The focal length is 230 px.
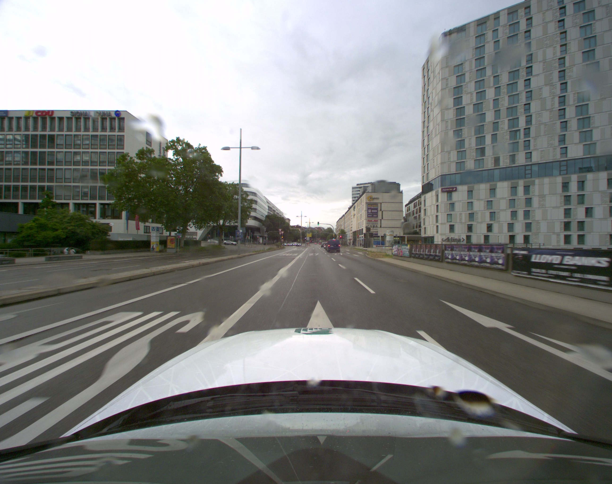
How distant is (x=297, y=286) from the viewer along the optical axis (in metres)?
8.33

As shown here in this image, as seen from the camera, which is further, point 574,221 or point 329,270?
point 574,221

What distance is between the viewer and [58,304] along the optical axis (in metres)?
6.22

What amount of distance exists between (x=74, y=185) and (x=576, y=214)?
105m

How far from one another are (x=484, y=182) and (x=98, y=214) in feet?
286

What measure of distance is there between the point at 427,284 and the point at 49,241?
42.8 meters

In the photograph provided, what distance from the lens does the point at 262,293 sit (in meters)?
7.18

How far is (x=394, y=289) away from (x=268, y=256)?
18.2 meters

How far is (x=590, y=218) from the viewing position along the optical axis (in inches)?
1931

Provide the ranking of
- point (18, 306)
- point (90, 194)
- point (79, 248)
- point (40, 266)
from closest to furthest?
point (18, 306), point (40, 266), point (79, 248), point (90, 194)

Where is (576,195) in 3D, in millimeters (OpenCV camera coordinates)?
(58224, -9838, 50033)

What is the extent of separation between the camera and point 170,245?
34.8 meters

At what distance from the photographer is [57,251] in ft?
105

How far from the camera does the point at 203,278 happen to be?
10246 mm

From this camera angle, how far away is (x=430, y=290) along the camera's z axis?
7368 millimetres

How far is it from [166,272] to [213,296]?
724cm

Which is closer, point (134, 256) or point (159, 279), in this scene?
point (159, 279)

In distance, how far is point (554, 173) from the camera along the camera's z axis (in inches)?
2042

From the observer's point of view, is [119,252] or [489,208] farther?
[489,208]

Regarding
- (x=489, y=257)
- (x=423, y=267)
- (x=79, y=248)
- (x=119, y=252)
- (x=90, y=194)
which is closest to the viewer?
(x=489, y=257)

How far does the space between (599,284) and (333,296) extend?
6.15 meters

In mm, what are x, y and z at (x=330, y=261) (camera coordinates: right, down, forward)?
(1603, 1626, 18219)

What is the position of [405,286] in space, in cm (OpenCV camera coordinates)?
(338, 159, 812)
